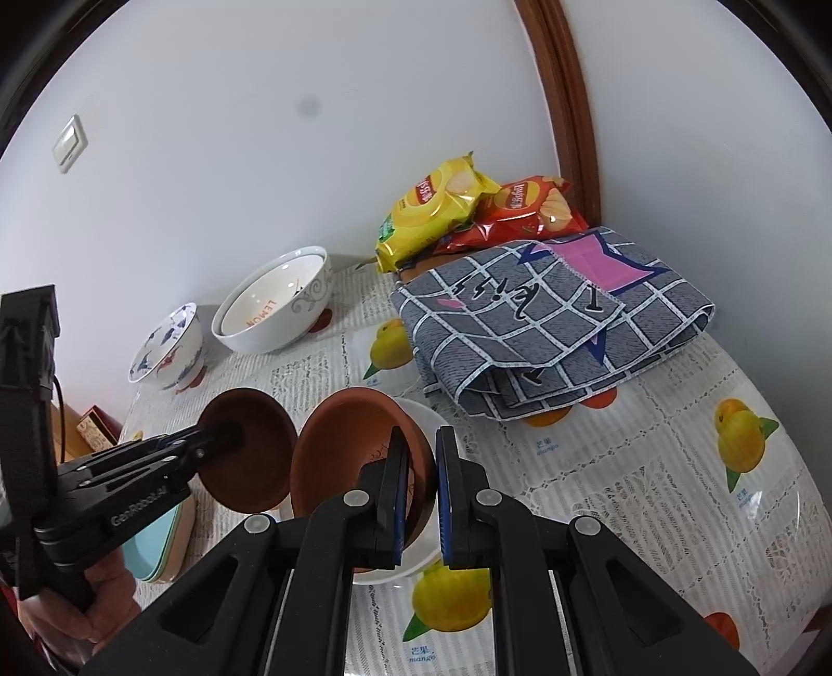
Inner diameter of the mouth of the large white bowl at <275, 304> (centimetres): 19
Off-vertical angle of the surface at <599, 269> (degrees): 78
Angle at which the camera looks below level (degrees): 40
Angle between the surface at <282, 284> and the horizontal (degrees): 52
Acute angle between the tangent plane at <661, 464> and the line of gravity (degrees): 90
